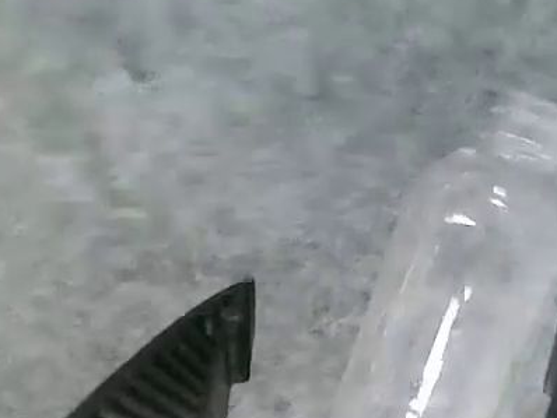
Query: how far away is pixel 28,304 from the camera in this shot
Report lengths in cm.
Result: 18.7 cm
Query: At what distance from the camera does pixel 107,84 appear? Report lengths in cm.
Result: 16.6 cm
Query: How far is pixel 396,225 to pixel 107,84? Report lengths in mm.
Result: 86 mm
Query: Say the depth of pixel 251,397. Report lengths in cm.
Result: 19.9 cm
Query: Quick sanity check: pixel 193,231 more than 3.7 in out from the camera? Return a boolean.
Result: true
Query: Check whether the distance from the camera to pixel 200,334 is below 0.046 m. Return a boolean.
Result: false
